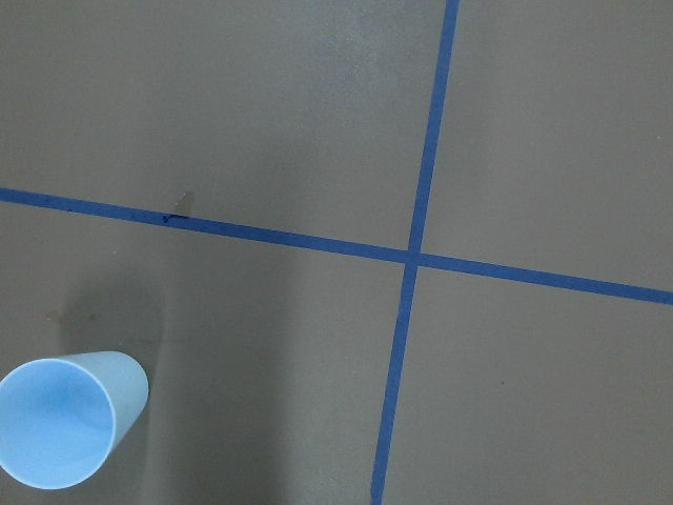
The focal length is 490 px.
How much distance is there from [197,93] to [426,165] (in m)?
0.186

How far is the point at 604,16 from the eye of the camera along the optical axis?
384mm

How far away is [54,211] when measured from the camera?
0.370 m

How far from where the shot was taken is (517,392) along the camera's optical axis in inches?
14.79

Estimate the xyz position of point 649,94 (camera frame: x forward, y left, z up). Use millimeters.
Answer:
(383, -248, 124)

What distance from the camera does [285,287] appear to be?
37.3cm

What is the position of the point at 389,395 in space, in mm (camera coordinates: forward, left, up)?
(373, -41, -111)

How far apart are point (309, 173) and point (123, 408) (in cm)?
20.8

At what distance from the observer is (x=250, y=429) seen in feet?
1.214

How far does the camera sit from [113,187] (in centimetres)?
37.1

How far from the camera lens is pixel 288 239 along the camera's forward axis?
374mm

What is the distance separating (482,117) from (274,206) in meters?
0.176

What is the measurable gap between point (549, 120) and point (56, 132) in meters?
0.382

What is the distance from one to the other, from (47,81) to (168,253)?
0.162 meters

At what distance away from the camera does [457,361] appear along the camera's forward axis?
0.375m

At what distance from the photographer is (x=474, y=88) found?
380mm

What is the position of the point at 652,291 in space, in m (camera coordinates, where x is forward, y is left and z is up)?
(0.380, -0.248, -0.032)

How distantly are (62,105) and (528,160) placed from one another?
1.190 ft
